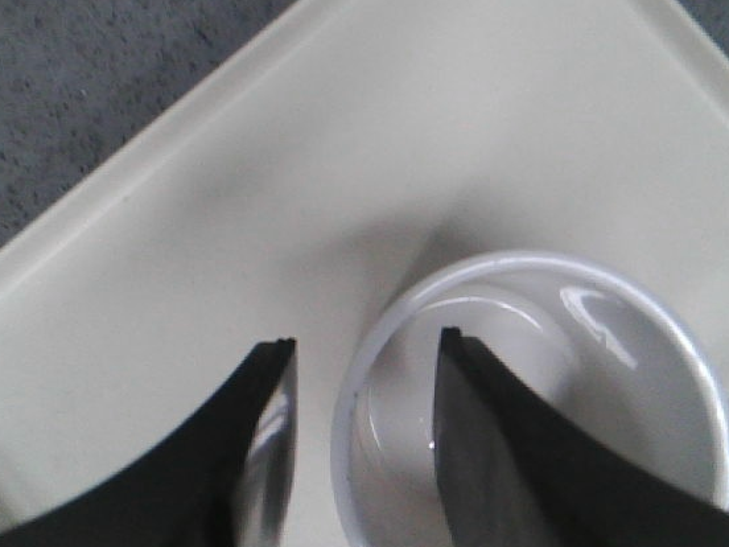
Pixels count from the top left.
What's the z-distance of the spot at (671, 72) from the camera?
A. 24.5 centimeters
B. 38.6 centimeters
A
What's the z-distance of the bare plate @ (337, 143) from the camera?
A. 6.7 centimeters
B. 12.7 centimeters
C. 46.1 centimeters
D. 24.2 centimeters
D
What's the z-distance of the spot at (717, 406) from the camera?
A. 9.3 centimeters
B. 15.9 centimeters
B
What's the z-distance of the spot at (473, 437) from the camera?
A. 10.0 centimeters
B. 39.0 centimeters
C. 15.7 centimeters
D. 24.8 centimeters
A
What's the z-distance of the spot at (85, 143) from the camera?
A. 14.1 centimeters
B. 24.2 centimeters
B
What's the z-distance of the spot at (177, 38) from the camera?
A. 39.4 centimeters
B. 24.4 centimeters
B
